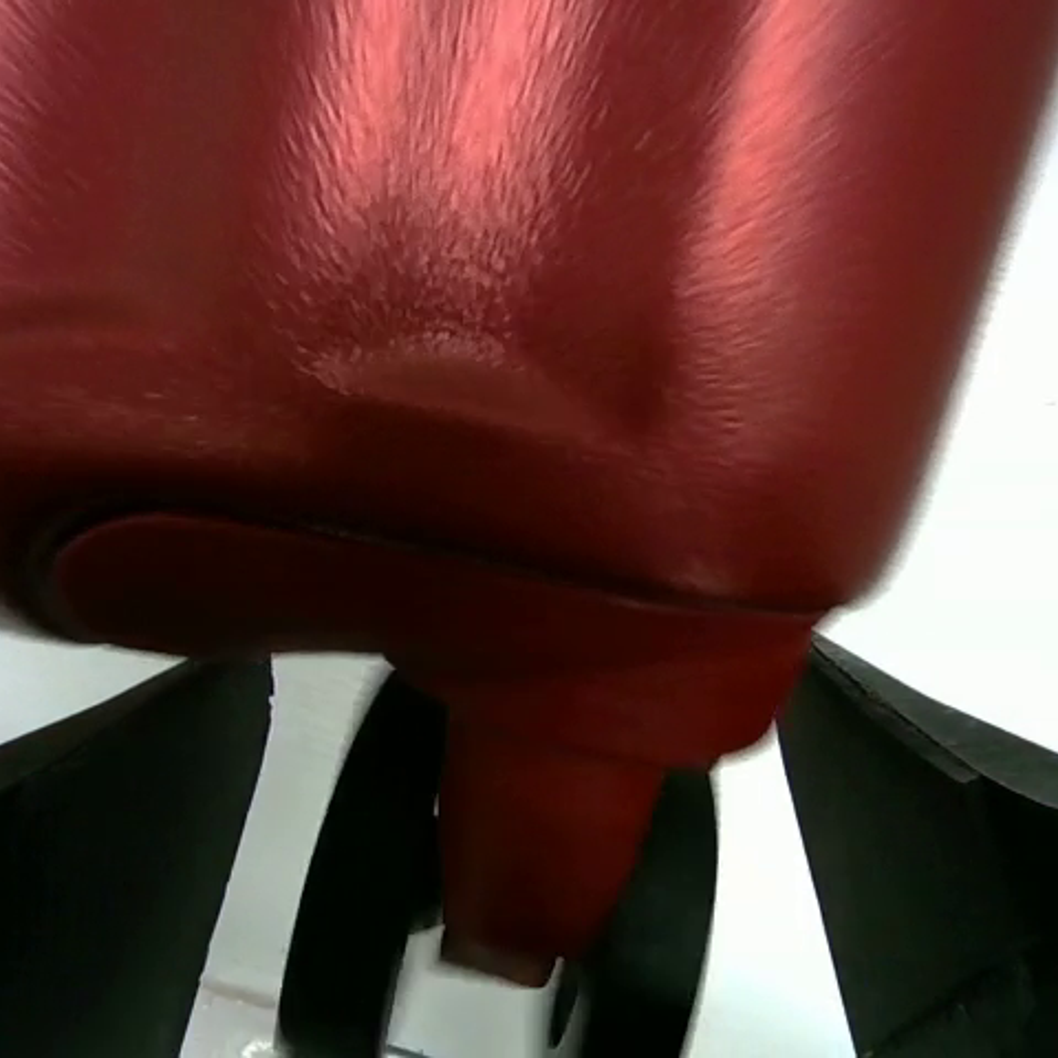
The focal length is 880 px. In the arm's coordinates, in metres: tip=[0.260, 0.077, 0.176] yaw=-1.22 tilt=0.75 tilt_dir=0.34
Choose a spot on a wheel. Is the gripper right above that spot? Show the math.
Wheel: pixel (373, 876)
Going straight down, the gripper lands at: (534, 536)
Error right in the image ≈ -0.016 m
Error up in the image ≈ -0.015 m
Image right, in the arm's axes = (cos(yaw), sin(yaw)) = (cos(-1.22), sin(-1.22)) = (0.344, -0.939)
Image up, in the arm's axes = (-sin(yaw), cos(yaw)) = (0.939, 0.344)
Move = error right × image right + error up × image up = -0.016 × (0.344, -0.939) + (-0.015) × (0.939, 0.344) = (-0.020, 0.010) m
Target = tip + move = (0.260, 0.077) + (-0.020, 0.010) = (0.240, 0.087) m
Distance to move = √((-0.020)² + 0.010²) = 0.022 m
Lined up (within 0.02 m)? 0.022 ≥ 0.02, so no
